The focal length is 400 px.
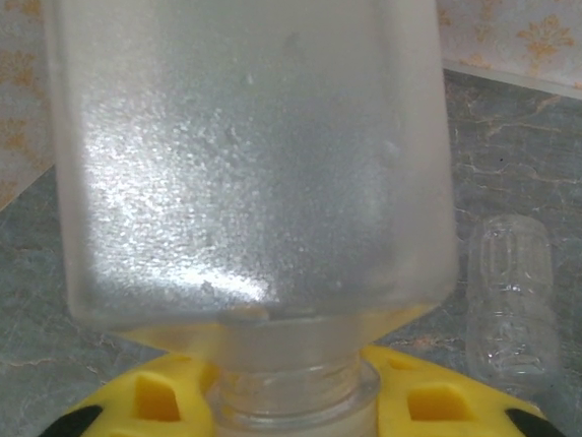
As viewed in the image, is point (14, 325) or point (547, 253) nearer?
point (547, 253)

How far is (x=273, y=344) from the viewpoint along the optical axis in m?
0.062

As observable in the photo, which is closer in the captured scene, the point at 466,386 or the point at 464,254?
the point at 466,386

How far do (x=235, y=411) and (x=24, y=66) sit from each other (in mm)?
664

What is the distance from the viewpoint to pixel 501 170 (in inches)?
16.15

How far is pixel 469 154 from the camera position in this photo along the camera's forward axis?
1.406ft

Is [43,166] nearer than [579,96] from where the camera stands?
No

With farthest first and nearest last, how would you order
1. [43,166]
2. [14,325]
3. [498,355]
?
[43,166] > [14,325] > [498,355]

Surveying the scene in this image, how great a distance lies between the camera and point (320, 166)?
0.063 metres

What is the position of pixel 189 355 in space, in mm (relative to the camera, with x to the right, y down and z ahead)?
(-18, 24, 71)

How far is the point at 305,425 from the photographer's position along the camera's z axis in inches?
2.46

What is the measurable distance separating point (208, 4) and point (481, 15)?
0.532m

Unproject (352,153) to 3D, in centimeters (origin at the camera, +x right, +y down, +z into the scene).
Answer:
(1.0, -1.1, 6.5)

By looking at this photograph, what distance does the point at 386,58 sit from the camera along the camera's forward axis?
6.7cm

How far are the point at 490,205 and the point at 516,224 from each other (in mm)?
86

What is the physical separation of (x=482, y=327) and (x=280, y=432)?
26.5 centimetres

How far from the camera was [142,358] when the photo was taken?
378mm

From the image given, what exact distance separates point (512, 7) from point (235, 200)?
53.2 centimetres

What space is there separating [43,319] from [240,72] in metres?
0.465

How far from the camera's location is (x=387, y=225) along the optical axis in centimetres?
6.6

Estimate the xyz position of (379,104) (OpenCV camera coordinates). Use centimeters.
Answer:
(1.5, -1.9, 6.6)

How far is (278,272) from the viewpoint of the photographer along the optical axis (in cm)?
6.2

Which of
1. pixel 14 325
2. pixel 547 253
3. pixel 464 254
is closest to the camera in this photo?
pixel 547 253
